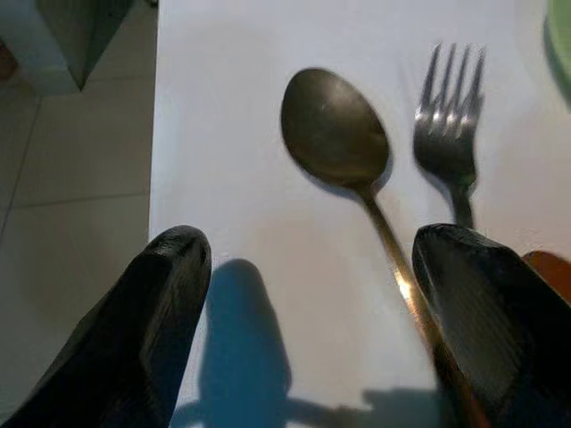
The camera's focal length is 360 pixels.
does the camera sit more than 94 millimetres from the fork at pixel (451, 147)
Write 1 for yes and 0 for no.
1

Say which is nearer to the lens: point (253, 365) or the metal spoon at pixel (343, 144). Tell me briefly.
Point (253, 365) is nearer the lens.

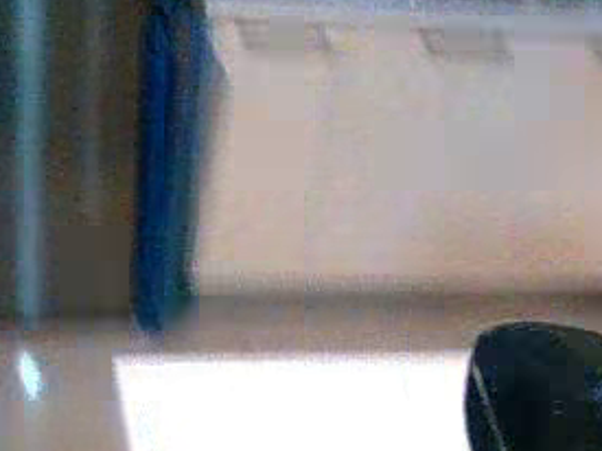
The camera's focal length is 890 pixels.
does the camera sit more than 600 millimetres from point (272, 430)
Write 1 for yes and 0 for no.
0

